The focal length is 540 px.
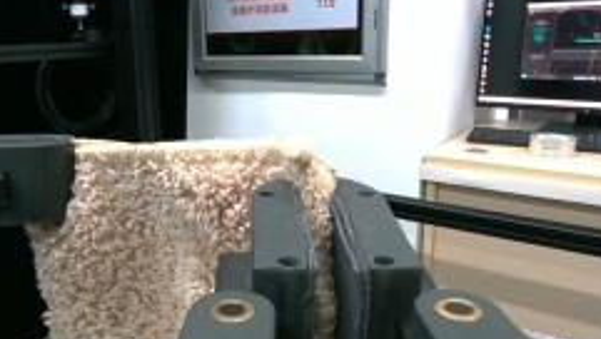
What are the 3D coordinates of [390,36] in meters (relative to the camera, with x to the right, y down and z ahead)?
(0.214, -0.322, 1.338)

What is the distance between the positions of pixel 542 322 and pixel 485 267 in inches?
7.14

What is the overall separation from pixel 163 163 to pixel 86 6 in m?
1.416

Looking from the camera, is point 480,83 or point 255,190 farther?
point 480,83

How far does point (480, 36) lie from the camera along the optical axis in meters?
1.641

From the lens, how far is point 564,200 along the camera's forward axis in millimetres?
1207

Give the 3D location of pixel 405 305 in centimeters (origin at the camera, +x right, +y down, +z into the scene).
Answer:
(1.5, 2.0, 7.9)

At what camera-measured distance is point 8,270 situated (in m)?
1.548

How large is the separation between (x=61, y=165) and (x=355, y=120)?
129.4cm

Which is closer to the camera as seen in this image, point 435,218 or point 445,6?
point 435,218

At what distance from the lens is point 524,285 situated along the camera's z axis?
134.7 centimetres

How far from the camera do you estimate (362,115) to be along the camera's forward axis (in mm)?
1413

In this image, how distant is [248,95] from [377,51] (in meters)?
0.429

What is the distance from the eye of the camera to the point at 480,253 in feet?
4.568

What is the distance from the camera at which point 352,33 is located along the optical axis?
138.1 cm

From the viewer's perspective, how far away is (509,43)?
1611 mm

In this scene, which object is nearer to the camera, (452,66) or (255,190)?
(255,190)
